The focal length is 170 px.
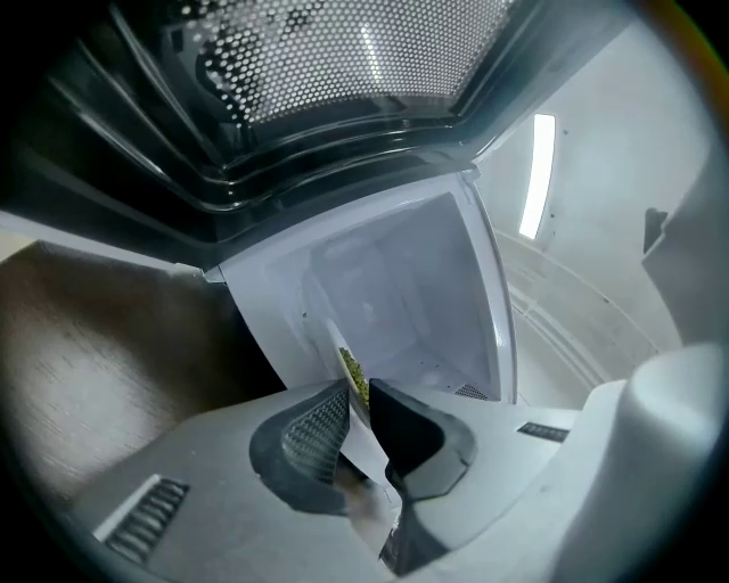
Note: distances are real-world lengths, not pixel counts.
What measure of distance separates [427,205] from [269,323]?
0.191 m

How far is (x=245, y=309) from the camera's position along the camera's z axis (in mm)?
112

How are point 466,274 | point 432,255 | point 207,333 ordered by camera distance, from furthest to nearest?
point 432,255, point 466,274, point 207,333

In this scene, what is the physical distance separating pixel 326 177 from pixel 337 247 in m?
0.280

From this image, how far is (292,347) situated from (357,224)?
4.18 inches

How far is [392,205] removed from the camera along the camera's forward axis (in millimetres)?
128

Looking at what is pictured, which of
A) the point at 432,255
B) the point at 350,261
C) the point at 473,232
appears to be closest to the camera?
the point at 473,232

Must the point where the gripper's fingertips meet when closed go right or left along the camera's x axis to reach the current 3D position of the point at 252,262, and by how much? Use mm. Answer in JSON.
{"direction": "left", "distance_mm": 88}

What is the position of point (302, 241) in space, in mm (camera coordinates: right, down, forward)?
(-45, -34, 117)

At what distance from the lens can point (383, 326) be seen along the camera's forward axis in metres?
0.411

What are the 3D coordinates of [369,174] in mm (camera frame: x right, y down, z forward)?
(3, -68, 90)

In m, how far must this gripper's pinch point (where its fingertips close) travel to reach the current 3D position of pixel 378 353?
0.318

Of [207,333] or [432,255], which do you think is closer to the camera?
[207,333]

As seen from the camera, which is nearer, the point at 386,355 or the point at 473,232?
the point at 473,232

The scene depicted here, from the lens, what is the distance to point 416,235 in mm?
230

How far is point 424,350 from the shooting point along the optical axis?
0.366 metres

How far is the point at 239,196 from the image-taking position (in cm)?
6.2

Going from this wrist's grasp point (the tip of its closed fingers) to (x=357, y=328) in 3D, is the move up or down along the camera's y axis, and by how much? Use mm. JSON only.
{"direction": "down", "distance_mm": 39}

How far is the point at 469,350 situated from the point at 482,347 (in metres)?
0.029

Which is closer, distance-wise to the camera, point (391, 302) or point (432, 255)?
point (432, 255)

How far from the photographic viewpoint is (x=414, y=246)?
0.826 feet

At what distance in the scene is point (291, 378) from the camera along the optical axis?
123 millimetres

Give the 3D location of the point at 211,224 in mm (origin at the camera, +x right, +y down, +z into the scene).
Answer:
(-72, -31, 62)

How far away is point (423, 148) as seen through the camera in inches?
3.35

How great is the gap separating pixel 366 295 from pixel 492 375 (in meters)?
0.292

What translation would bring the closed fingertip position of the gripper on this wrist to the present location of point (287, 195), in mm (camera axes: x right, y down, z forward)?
(-47, -101, -33)

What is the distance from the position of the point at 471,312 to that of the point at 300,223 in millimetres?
204
